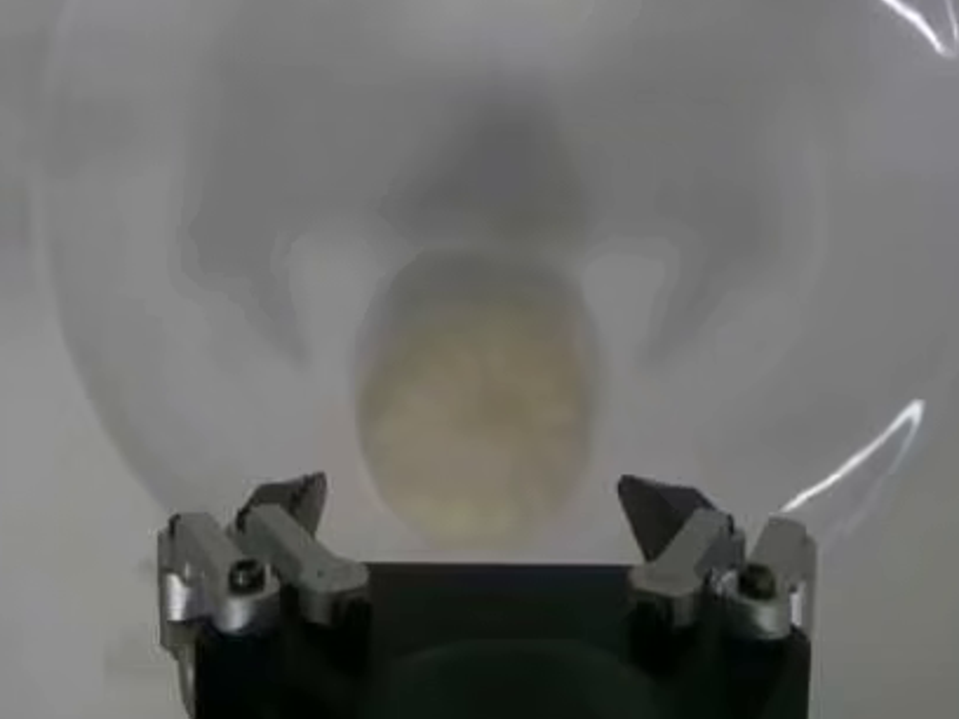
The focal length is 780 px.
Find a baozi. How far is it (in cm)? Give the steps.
Pixel: (478, 391)
Edge pixels: (357, 390), (593, 414)
Size in the image = sqrt((593 - 357)^2 + (414 - 390)^2) = 237 px
Real size ≈ 8.5 cm
Depth = focal length * real size / size in the image = 780 * 8.5 / 237 = 28.0 cm
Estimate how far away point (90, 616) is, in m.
0.274
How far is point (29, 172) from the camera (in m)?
0.266
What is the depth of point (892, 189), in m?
0.283
